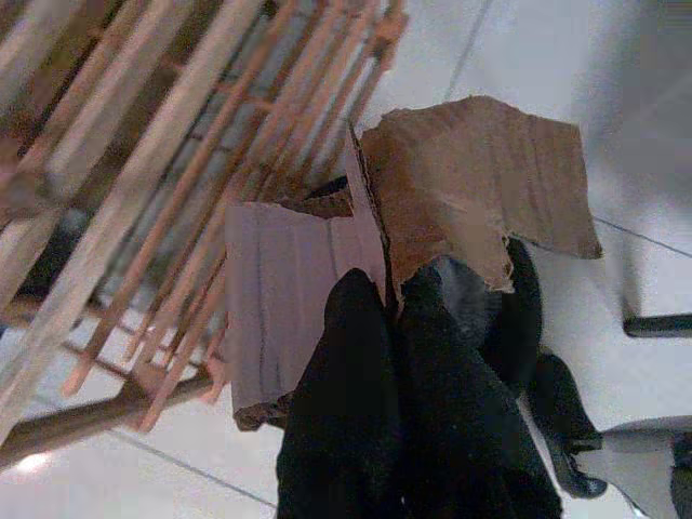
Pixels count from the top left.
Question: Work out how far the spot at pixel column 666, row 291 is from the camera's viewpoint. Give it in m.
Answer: 0.634

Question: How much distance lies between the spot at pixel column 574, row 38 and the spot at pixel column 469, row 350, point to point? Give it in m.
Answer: 0.799

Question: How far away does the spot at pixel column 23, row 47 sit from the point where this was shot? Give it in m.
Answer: 0.190

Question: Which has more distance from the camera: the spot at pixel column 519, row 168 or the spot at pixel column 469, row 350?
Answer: spot at pixel column 519, row 168

